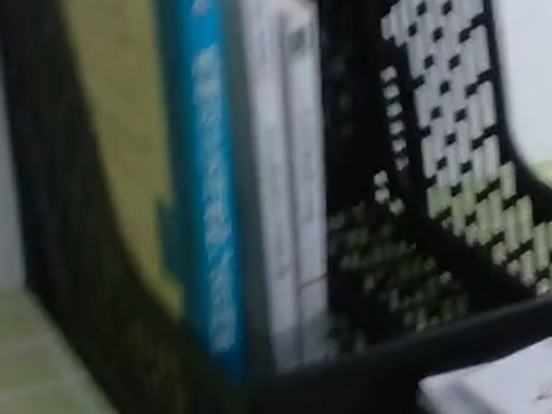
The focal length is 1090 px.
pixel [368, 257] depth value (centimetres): 65.5
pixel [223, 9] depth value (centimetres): 40.2
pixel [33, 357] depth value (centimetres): 60.8
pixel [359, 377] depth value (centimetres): 45.4
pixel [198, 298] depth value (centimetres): 45.2
